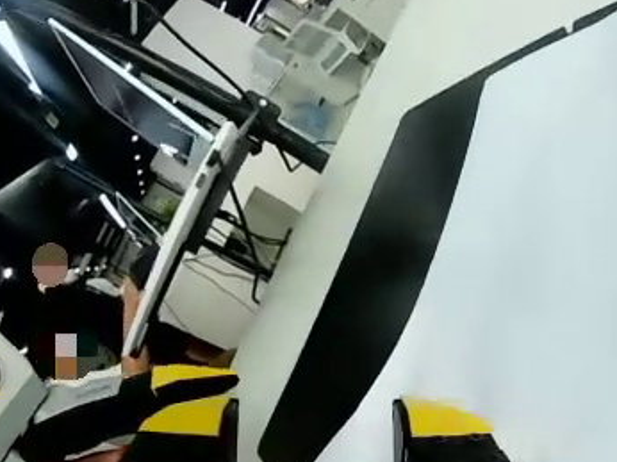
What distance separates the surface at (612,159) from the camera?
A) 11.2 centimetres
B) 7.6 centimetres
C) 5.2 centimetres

A) 11.2 centimetres

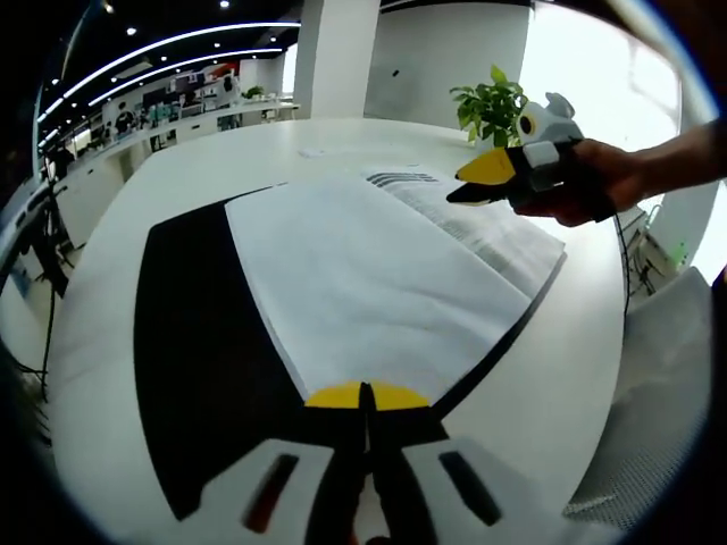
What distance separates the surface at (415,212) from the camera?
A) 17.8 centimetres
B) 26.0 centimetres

B) 26.0 centimetres

